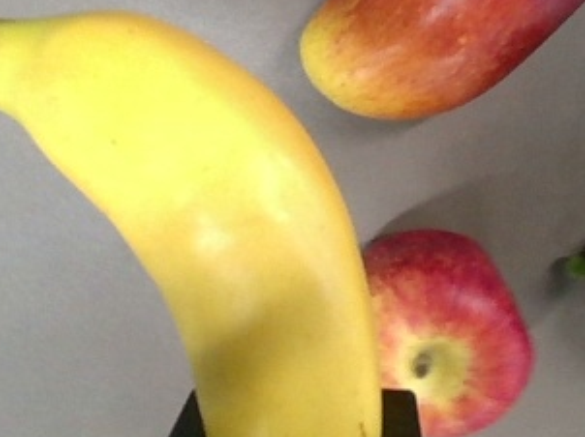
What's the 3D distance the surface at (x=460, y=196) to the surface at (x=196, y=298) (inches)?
7.1 inches
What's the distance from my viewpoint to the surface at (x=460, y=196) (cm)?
29.7 centimeters
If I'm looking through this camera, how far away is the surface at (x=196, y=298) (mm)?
138 millimeters
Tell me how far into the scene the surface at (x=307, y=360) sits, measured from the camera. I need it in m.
0.134 meters
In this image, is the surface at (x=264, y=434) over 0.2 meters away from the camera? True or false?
false
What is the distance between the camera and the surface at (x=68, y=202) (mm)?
317 millimeters
